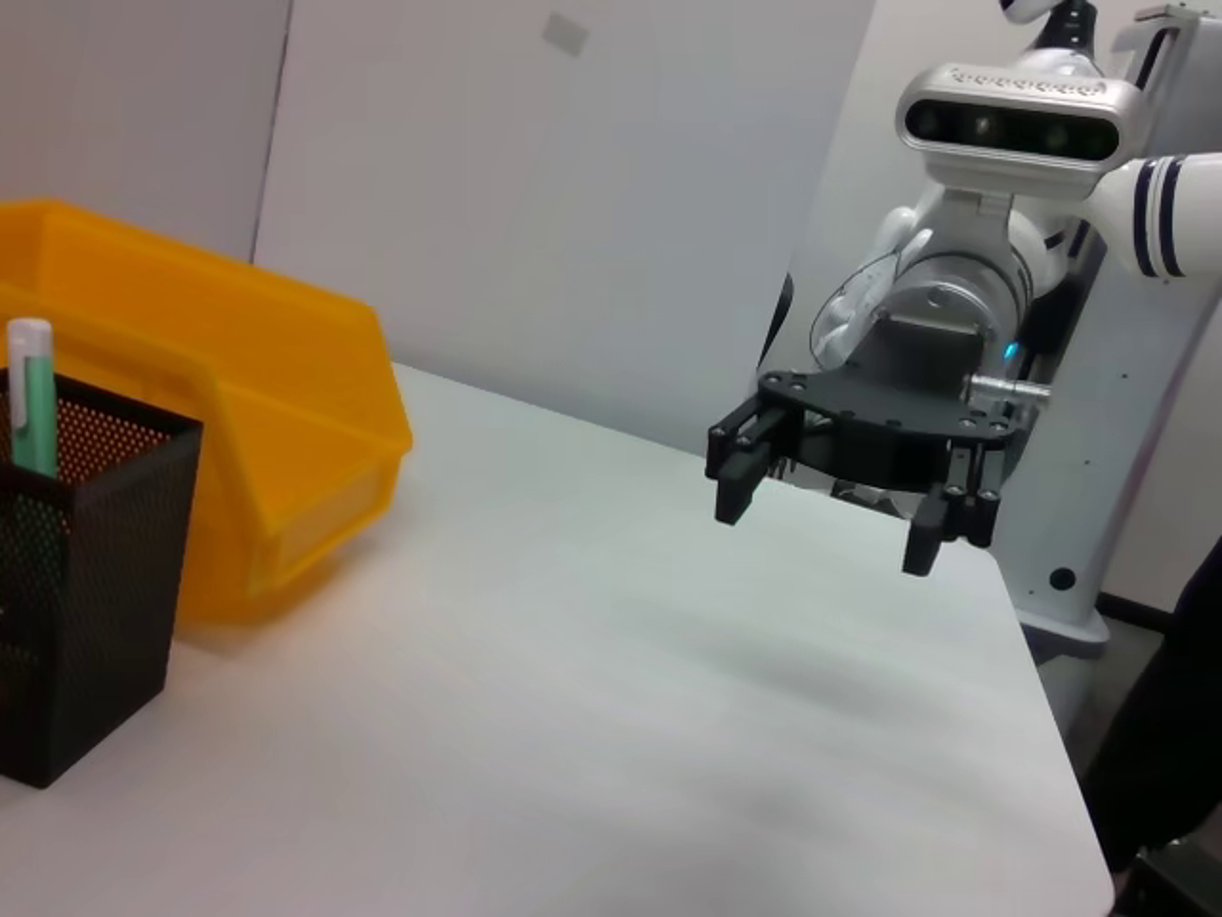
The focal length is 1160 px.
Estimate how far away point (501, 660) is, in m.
0.523
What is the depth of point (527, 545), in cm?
64.4
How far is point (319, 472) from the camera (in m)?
0.571
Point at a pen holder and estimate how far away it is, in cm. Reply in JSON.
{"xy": [77, 575], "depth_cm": 35.5}
